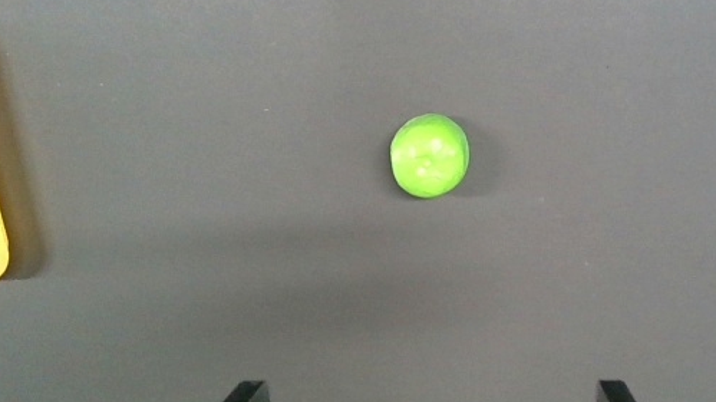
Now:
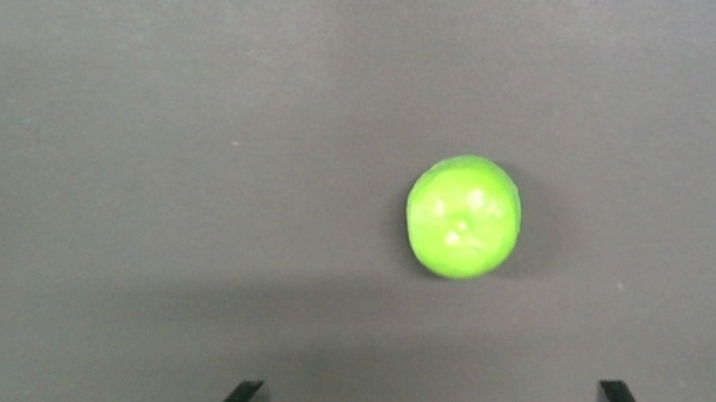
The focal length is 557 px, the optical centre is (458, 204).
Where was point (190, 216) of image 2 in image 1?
[237, 161]
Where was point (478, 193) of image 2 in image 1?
[437, 141]
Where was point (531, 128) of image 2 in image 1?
[475, 92]
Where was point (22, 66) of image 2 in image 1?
[108, 57]
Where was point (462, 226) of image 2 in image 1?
[427, 163]
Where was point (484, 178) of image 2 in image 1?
[441, 131]
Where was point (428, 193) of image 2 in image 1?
[403, 141]
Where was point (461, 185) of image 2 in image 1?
[425, 136]
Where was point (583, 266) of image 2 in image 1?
[514, 187]
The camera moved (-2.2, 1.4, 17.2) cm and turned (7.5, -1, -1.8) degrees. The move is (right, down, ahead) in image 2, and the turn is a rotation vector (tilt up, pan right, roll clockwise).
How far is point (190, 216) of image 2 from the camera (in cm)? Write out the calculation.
In image 1: (237, 161)
Lens distortion: small
With the camera's turn undone = (237, 161) rotated by (-7.5, 1, 1.8) degrees = (249, 227)
Disparity in x = 249 - 190 = 59 px
Pixels from centre = 249 - 458 = -209 px
Depth = (focal length * move right - pixels from centre * move ahead) / disparity = (557 * (-2.2) - (-209) * 17.2) / 59 = (-1225.4 - (-3594.8)) / 59 = 2369.4 / 59 = 40.2 cm
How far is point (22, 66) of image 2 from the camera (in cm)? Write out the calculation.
In image 1: (108, 57)
Lens distortion: small
With the camera's turn undone = (108, 57) rotated by (-7.5, 1, 1.8) degrees = (134, 124)
Disparity in x = 134 - 22 = 112 px
Pixels from centre = 134 - 458 = -324 px
Depth = (focal length * move right - pixels from centre * move ahead) / disparity = (557 * (-2.2) - (-324) * 17.2) / 112 = (-1225.4 - (-5572.8)) / 112 = 4347.4 / 112 = 38.8 cm
